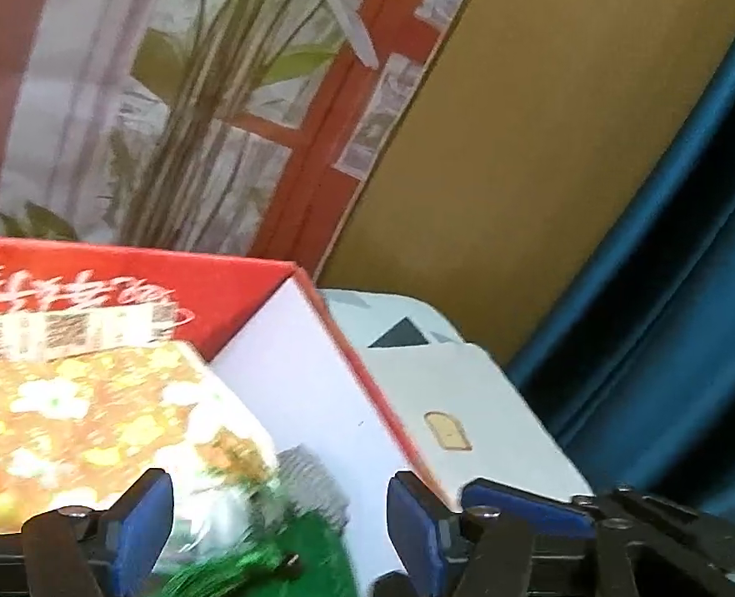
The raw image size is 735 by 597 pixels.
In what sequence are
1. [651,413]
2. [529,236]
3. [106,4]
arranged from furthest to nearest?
[529,236] > [651,413] > [106,4]

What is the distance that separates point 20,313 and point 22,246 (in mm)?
40

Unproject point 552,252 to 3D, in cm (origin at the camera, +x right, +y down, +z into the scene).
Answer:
(22.6, -5.7, 73.7)

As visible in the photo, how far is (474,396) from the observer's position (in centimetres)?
59.3

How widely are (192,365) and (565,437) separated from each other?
54.2 cm

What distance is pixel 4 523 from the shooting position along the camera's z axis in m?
0.174

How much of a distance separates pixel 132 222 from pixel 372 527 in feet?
1.387

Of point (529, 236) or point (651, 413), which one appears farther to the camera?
point (529, 236)

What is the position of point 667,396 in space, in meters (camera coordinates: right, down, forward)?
(0.292, 0.089, 0.550)

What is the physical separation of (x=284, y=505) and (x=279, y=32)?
426 millimetres

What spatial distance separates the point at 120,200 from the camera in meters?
0.560

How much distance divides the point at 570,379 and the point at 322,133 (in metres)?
0.418

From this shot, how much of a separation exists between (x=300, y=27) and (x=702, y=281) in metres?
0.448

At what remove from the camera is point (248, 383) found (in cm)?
35.5

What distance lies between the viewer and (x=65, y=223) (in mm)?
543

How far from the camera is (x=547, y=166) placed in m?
0.681

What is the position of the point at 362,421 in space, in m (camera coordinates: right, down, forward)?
(-0.002, 0.061, 0.307)

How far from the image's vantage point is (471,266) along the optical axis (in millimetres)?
740

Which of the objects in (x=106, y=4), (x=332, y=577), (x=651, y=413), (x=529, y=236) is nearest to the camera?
(x=332, y=577)

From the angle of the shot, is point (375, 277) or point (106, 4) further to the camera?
point (375, 277)

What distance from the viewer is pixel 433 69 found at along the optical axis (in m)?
0.625

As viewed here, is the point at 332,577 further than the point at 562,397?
No

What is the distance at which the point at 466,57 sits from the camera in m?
0.615
